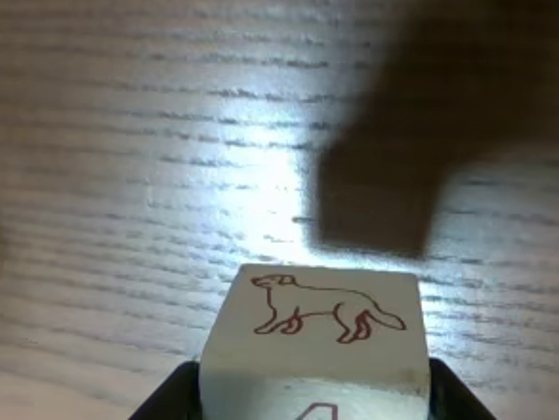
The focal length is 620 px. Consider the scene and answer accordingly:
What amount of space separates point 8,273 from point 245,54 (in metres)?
0.086

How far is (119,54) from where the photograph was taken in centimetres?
12.0

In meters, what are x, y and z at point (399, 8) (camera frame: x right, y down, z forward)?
(0.020, -0.034, 0.102)

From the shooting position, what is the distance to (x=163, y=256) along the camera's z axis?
0.462 feet

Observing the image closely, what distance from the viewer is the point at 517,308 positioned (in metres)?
0.123

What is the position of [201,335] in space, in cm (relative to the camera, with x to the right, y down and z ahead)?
(-1.8, 3.0, 14.9)

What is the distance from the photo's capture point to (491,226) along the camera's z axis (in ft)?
0.383

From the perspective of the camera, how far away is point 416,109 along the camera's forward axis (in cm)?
11.0

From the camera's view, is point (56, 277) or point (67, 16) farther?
point (56, 277)

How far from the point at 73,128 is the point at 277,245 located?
0.162ft

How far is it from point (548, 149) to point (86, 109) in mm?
90

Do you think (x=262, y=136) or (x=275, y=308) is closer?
(x=275, y=308)

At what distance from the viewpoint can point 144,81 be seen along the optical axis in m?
0.121

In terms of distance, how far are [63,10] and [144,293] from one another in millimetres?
65

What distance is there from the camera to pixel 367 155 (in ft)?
0.382

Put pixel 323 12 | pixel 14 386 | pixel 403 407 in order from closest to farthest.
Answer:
1. pixel 403 407
2. pixel 323 12
3. pixel 14 386

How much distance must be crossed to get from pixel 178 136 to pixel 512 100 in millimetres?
64

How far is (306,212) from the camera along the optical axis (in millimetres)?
126

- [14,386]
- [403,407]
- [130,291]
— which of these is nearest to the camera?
[403,407]

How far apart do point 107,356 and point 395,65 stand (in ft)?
0.343

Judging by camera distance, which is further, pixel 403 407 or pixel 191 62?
pixel 191 62

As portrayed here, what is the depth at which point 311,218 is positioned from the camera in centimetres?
12.6

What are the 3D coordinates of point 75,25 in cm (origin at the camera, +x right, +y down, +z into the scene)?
(-3.9, -3.6, 12.0)
